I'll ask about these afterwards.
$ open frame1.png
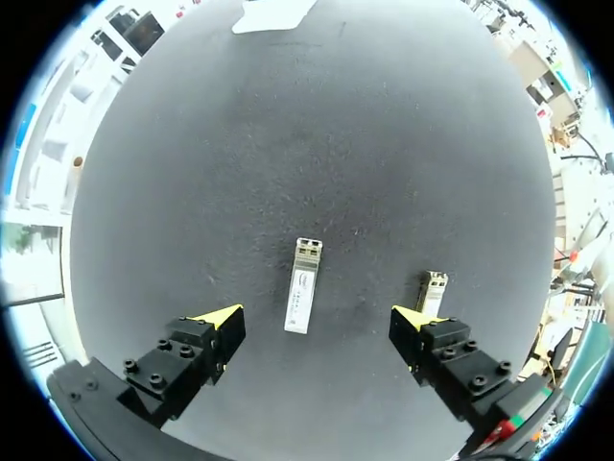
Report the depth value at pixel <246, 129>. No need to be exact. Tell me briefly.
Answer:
Maybe 120 millimeters.
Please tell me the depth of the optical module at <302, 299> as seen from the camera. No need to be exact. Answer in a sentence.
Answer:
It's 108 millimeters away.
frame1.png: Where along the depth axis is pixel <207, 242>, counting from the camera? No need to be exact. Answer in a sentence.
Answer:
Pixel <207, 242> sits about 115 millimeters away.
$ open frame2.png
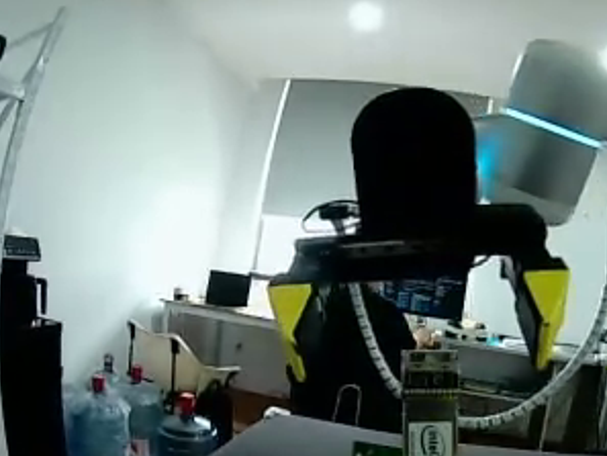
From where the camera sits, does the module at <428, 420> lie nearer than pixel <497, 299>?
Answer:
yep
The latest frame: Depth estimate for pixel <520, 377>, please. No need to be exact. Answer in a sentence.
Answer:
It's 2504 millimeters away.
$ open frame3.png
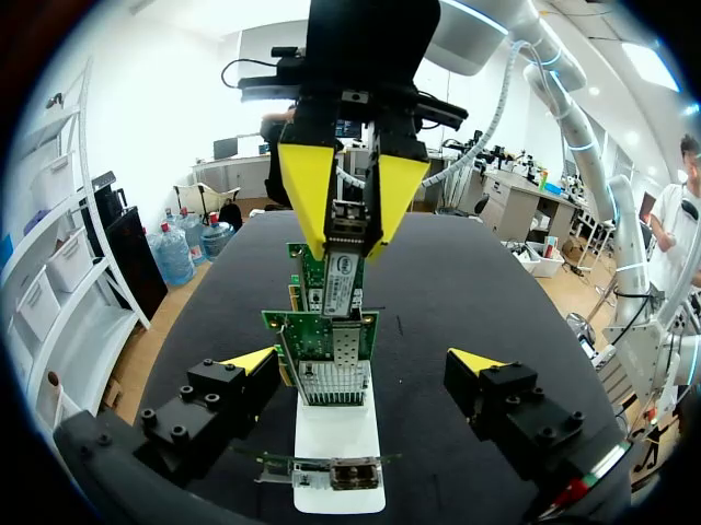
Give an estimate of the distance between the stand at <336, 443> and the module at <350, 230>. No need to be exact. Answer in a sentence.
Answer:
I'd say 199 millimeters.
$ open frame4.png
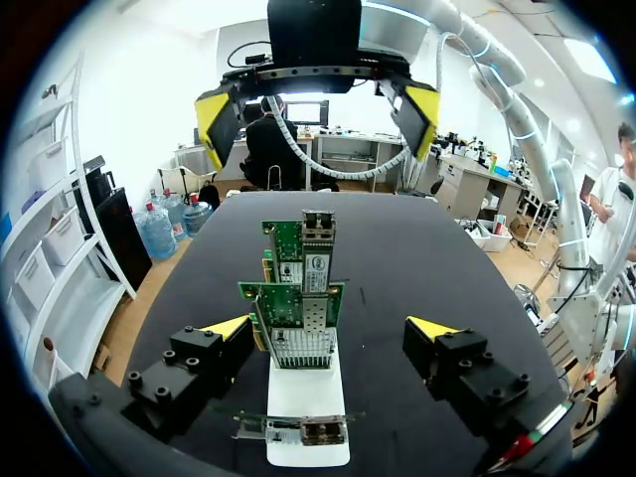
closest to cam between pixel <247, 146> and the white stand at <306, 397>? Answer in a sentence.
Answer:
The closer one is the white stand at <306, 397>.
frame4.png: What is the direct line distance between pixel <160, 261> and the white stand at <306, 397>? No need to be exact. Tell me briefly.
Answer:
About 1828 millimeters, straight-line.
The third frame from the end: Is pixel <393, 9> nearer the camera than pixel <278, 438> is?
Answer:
nope
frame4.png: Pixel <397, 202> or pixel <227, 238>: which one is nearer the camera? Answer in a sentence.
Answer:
Pixel <227, 238> is nearer.
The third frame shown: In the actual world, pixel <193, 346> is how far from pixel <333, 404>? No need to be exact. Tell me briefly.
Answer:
Close to 211 millimeters.
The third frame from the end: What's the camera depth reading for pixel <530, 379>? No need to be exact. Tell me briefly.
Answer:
Somewhere near 2471 millimeters.
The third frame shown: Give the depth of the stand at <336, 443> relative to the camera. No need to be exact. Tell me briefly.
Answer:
172 millimeters from the camera.
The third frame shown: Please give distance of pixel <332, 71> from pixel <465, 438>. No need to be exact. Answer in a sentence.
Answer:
It comes to 339 millimeters.
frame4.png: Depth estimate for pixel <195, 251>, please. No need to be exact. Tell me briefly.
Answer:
369 millimeters from the camera.
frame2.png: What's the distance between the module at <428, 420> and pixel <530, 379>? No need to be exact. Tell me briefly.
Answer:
Roughly 2953 millimeters.
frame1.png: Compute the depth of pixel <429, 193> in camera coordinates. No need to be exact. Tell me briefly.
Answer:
Approximately 117 millimeters.
